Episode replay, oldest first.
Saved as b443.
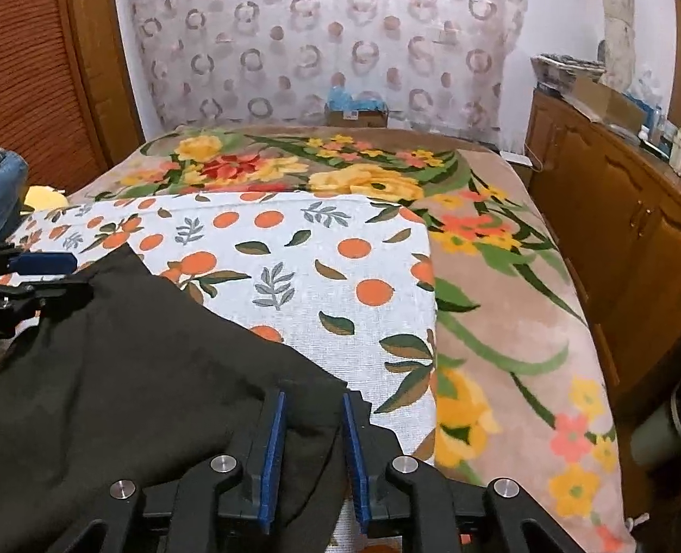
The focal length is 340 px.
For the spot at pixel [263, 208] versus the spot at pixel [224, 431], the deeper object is the spot at pixel [263, 208].
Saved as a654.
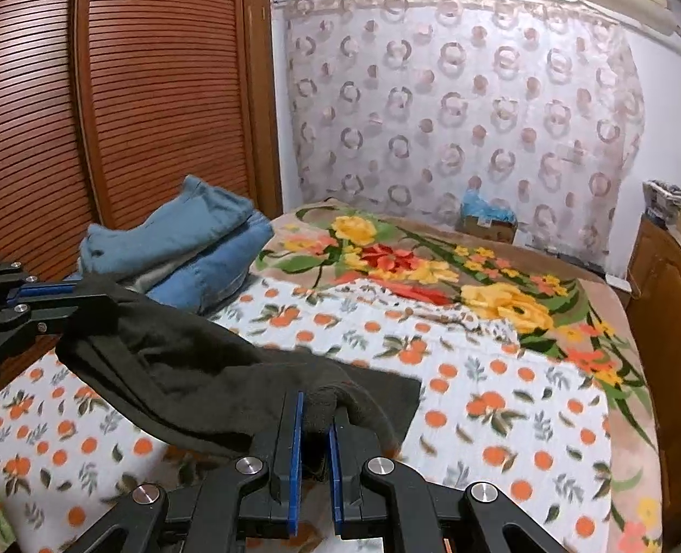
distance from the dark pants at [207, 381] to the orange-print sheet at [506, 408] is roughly twenty-eight centimetres
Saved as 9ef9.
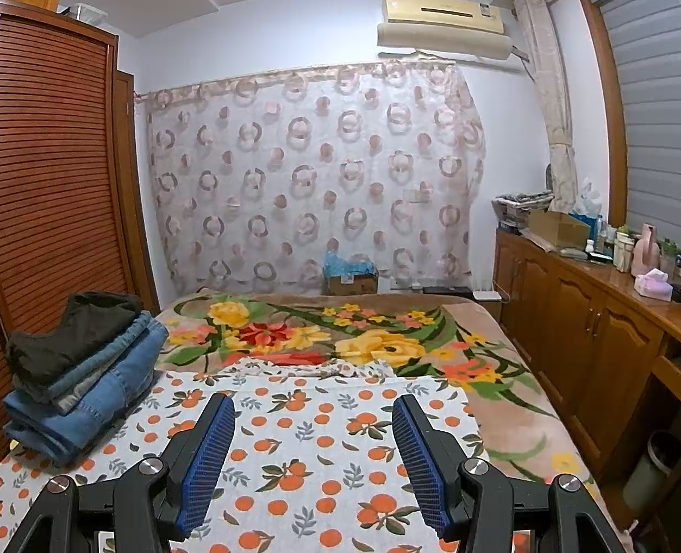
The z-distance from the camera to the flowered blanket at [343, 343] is one hundred seventeen centimetres.
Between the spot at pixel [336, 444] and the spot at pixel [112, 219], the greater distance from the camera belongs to the spot at pixel [112, 219].
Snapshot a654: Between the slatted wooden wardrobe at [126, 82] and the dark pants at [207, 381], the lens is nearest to the dark pants.
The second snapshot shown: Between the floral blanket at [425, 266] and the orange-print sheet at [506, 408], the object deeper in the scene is the floral blanket.
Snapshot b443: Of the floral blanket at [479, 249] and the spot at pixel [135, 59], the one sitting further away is the spot at pixel [135, 59].
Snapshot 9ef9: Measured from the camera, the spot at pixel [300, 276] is two hundred twenty-six centimetres away.
